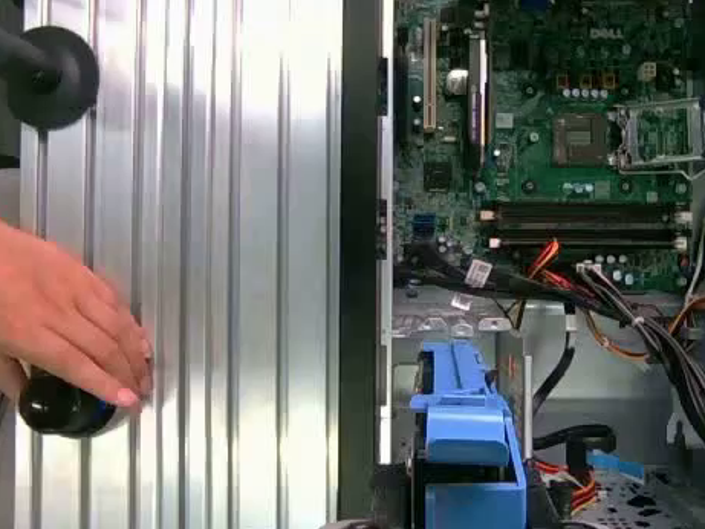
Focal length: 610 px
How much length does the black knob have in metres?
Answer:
approximately 0.061 m
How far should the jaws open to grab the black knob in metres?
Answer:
approximately 0.035 m
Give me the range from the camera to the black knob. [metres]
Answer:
approximately 0.432 m
